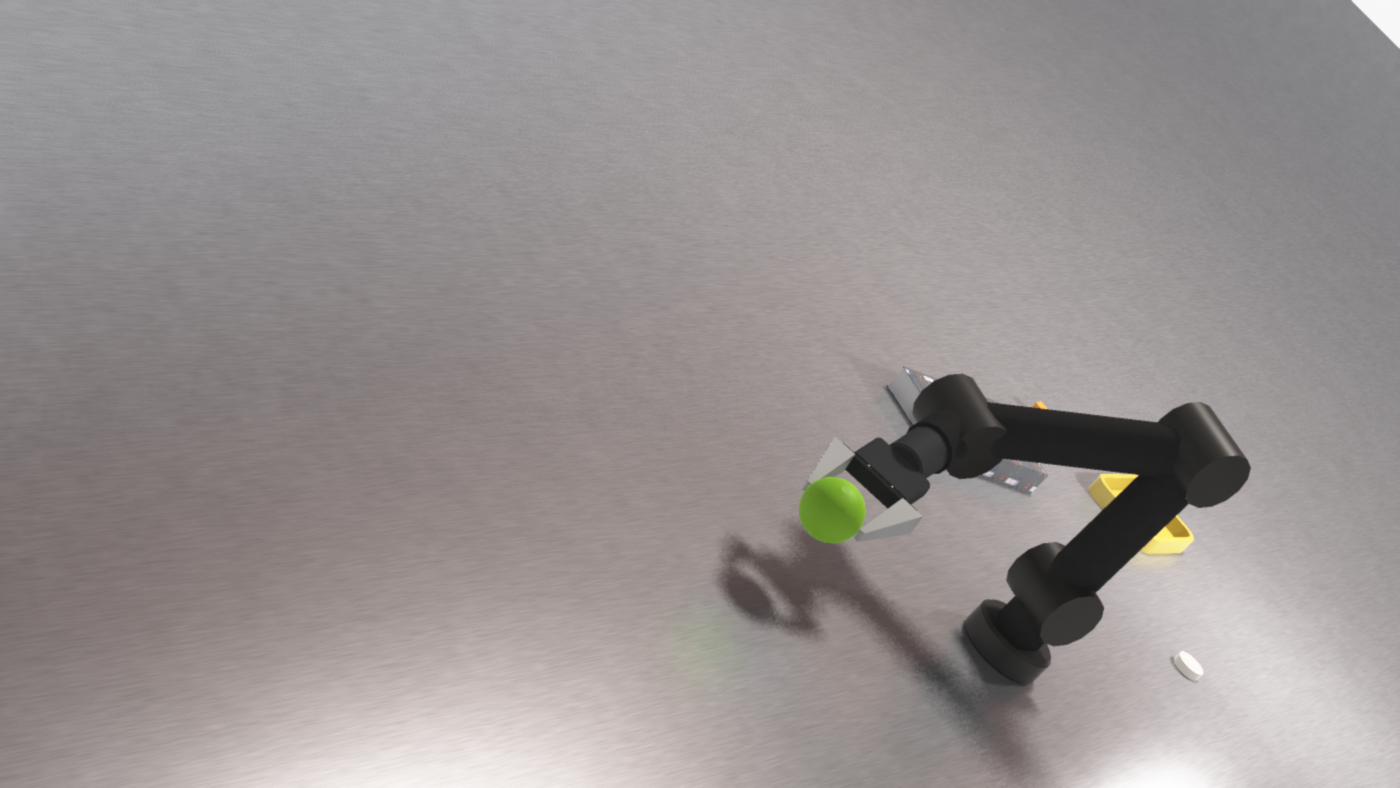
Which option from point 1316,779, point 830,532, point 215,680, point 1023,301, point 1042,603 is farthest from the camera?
point 1023,301

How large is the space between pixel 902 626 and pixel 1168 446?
1.145 ft

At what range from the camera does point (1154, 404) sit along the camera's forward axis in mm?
4821

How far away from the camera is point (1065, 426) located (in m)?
3.603

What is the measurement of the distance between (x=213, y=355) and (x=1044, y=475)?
145.7 centimetres

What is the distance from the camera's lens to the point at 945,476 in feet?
13.240

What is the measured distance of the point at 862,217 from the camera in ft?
14.974

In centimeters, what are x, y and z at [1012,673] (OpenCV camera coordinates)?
(34.8, 31.1, 368.8)

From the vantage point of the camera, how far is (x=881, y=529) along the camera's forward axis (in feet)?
11.289

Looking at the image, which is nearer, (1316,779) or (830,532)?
(830,532)

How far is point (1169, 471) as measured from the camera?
360.4 centimetres

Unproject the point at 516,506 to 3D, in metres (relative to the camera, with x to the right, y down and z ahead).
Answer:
(-0.178, 0.109, 3.202)

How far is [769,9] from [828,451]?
1651mm

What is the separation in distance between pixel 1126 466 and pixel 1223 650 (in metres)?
0.707

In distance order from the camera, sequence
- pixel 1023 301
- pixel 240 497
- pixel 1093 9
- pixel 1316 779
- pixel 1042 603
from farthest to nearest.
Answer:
pixel 1093 9
pixel 1023 301
pixel 1316 779
pixel 1042 603
pixel 240 497

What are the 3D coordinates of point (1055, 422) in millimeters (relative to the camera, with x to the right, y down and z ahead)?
(387, 31, 3606)

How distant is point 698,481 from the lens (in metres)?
3.533

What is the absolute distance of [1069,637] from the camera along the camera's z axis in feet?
12.114

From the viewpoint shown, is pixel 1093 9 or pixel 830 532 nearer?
pixel 830 532

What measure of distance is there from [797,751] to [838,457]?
15.52 inches

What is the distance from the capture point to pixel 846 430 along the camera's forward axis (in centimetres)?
393.0

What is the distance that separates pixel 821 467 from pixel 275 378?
0.662 m

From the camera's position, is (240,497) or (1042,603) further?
(1042,603)
